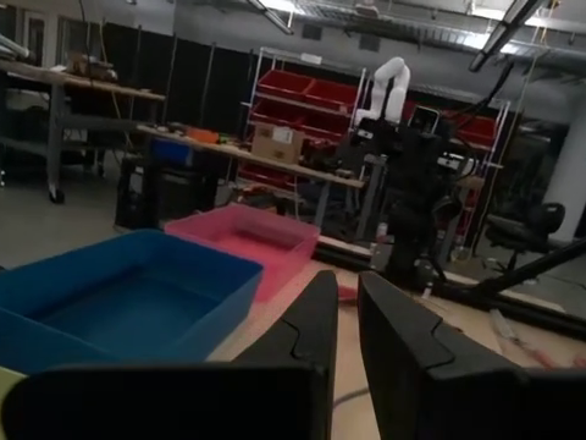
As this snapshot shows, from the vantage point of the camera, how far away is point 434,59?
4.317 m

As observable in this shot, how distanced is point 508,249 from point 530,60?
2.096 metres

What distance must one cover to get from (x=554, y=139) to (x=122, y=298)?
15.245 ft

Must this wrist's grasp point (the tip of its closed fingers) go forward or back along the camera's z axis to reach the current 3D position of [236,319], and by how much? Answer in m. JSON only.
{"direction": "forward", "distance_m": 0.352}

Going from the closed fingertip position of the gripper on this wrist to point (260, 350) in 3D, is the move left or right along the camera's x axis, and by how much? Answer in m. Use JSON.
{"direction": "left", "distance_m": 0.023}

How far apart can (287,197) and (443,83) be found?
2.374 m

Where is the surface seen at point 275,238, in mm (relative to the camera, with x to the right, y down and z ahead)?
(-35, 39, 818)

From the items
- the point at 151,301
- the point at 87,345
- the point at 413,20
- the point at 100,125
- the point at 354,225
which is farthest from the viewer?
the point at 413,20

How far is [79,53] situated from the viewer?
13.593 feet

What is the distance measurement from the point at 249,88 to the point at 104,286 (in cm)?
388.9

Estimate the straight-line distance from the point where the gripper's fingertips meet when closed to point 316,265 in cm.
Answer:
65.1

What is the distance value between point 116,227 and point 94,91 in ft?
4.737

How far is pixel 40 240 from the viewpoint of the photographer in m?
2.672

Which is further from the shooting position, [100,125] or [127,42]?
[127,42]

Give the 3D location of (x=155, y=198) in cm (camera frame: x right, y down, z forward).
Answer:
(-104.8, -16.3, 310.6)

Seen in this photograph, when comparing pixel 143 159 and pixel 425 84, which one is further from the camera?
pixel 425 84

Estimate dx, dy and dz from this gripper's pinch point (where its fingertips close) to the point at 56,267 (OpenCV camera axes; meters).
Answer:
(-0.260, 0.028, 0.313)

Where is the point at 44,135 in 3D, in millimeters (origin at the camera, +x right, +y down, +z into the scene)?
(-2251, -770, 3726)

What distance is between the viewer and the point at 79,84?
3.591 metres

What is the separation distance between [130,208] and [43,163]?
1.395 metres

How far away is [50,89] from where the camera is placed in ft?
11.995

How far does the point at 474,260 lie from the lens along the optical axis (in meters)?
3.447

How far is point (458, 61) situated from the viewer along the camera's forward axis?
4.255 metres

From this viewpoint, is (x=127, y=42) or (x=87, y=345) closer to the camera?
(x=87, y=345)

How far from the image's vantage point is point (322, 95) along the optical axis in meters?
3.499

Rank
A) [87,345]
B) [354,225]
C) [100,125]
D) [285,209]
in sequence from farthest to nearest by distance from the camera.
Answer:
[100,125]
[285,209]
[354,225]
[87,345]

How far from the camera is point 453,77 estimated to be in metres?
4.278
